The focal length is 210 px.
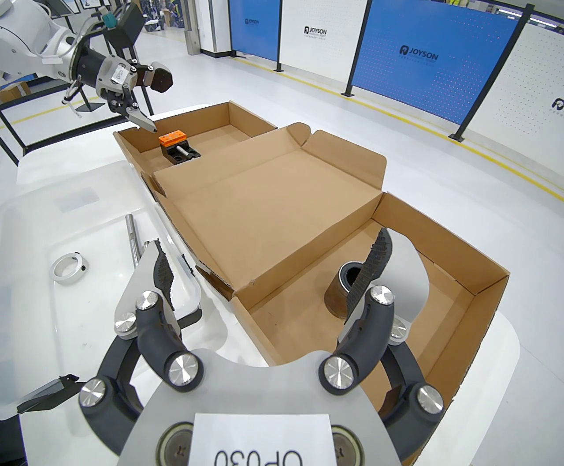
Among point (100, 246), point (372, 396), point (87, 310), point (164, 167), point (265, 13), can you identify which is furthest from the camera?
point (265, 13)

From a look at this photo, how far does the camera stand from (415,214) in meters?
0.342

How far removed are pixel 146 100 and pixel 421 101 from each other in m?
2.757

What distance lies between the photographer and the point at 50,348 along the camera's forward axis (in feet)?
0.847

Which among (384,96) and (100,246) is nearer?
(100,246)

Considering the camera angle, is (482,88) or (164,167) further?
(482,88)

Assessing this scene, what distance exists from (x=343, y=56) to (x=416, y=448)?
11.682 feet

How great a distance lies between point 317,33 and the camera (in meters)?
2.692

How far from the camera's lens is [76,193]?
345mm

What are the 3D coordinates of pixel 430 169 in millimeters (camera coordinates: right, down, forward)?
(1381, -489, 1716)

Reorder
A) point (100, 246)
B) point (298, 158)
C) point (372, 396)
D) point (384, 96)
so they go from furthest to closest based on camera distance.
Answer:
point (384, 96), point (298, 158), point (100, 246), point (372, 396)

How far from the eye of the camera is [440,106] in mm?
2135

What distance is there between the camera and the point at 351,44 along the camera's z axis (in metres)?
2.478

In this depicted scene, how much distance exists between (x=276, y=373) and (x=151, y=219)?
0.403 meters

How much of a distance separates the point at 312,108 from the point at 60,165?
2.524 m

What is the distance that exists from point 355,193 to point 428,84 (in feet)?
9.205

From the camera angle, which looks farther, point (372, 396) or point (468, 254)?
point (468, 254)

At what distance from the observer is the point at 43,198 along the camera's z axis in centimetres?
32.0

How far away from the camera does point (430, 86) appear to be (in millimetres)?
2120

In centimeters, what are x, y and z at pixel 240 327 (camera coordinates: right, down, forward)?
(-3.7, 13.3, 28.2)

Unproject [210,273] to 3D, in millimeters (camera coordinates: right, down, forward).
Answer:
(-63, 50, 232)

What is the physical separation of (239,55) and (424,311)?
5057mm

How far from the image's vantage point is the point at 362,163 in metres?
0.386
